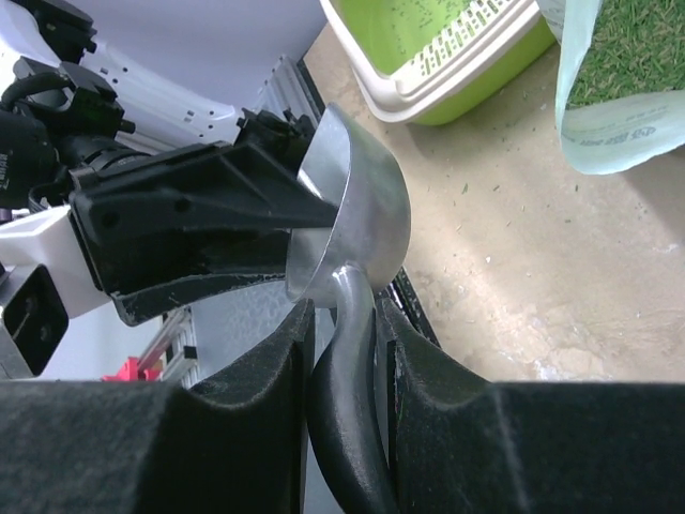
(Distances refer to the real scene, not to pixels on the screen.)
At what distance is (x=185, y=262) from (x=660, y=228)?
357mm

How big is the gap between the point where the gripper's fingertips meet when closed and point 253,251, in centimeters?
11.0

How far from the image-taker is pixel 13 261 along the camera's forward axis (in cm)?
19.4

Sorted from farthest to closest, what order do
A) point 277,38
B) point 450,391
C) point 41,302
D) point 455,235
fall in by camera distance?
point 277,38
point 455,235
point 41,302
point 450,391

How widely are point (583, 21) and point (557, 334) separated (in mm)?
269

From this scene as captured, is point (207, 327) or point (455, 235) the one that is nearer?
point (455, 235)

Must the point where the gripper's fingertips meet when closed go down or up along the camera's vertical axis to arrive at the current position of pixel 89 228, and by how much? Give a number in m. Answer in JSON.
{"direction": "up", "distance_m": 0.031}

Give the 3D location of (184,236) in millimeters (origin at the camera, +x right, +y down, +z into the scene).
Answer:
(-94, -15, 240)

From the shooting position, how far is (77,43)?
1.536 feet

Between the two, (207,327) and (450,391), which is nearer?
(450,391)

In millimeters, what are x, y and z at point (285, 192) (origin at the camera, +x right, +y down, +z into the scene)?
(-34, -37, 221)

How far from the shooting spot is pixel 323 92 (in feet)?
2.423

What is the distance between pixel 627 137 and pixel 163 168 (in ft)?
0.796

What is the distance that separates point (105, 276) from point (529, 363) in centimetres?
35.3

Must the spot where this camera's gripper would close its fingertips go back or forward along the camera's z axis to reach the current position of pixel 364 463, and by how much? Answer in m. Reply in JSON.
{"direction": "back", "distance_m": 0.057}

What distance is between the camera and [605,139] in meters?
0.232

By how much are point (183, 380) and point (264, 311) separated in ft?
1.107

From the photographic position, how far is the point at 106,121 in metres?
0.300

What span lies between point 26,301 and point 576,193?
417 millimetres

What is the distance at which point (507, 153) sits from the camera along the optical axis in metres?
0.447

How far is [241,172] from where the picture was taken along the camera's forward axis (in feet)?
0.758

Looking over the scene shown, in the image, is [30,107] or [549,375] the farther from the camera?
[549,375]

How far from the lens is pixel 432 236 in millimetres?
501

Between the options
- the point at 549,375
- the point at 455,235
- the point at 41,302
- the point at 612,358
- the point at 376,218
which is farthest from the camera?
the point at 455,235

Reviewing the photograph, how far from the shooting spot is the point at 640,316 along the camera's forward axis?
33.2cm

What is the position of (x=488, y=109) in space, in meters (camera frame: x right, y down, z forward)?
(0.158, -0.174, 0.475)

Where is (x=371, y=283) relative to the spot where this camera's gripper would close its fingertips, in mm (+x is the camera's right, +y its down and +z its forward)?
(10, -8, 20)
